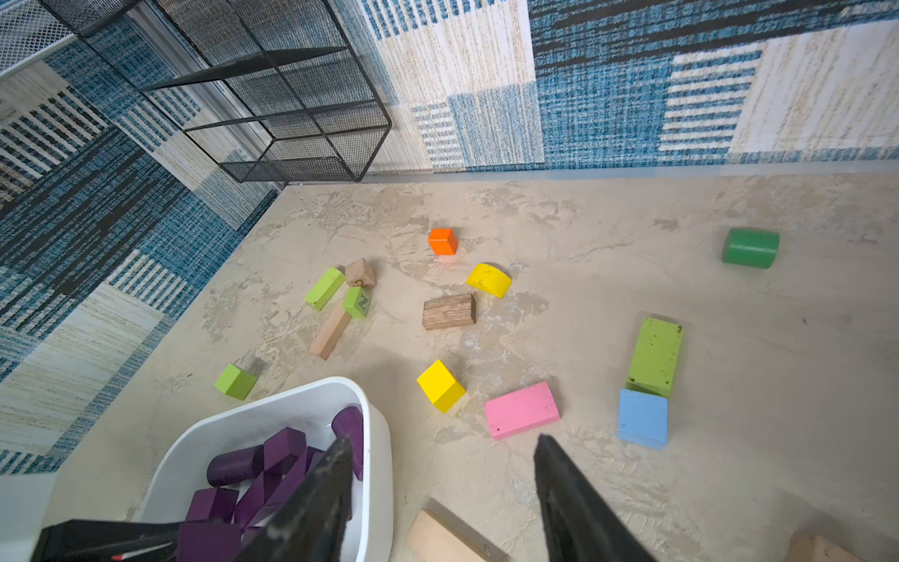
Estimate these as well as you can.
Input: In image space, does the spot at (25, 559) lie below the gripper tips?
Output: Yes.
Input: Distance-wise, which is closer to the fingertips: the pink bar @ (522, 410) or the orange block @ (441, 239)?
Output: The pink bar.
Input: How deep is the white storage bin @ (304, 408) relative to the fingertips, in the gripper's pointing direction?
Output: About 18.2cm.
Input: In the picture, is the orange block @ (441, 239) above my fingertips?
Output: Yes.
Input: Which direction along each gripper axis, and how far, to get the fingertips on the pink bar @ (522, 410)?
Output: 6.7cm right, 13.3cm down, 13.8cm forward.
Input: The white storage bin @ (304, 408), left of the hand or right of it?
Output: Left.
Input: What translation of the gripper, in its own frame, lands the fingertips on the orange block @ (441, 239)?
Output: 0.7cm left, 5.3cm down, 32.7cm forward.
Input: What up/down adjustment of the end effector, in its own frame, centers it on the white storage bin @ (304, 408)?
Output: 18.0cm down.
